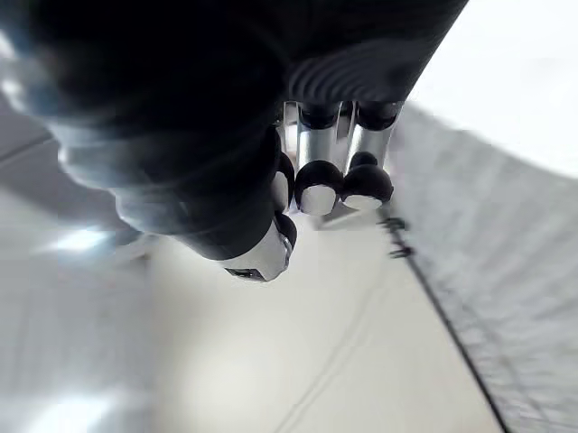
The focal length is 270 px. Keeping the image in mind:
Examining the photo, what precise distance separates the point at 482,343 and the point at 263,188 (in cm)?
183.5

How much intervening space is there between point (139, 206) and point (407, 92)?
79mm

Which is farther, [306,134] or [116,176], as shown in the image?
[306,134]

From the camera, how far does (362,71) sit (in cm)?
6.4

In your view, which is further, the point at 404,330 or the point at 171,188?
the point at 404,330

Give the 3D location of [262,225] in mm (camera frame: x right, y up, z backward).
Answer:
(-5, 0, -77)

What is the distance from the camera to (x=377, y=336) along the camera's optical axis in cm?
156.2

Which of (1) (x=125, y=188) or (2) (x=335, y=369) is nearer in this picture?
(1) (x=125, y=188)

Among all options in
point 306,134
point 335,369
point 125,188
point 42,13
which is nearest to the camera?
point 42,13

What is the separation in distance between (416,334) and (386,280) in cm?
34.6

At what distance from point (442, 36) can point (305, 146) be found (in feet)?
0.289

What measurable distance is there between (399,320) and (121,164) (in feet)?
5.933

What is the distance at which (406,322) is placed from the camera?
1.598 meters

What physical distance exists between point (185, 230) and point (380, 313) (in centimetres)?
176.3

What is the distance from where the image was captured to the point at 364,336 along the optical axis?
156.6 cm

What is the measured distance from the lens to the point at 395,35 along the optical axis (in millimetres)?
54

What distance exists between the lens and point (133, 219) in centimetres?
6.6

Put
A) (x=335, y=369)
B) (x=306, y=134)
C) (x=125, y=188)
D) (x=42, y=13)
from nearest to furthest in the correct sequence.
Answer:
(x=42, y=13)
(x=125, y=188)
(x=306, y=134)
(x=335, y=369)

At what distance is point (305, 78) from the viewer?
62mm

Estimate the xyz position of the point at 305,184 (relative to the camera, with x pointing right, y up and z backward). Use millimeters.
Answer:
(14, 24, -155)

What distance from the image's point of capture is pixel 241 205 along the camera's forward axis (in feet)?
0.210

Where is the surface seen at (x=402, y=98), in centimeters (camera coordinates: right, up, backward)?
(3.5, 3.8, -8.0)

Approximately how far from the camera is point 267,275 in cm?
13.1
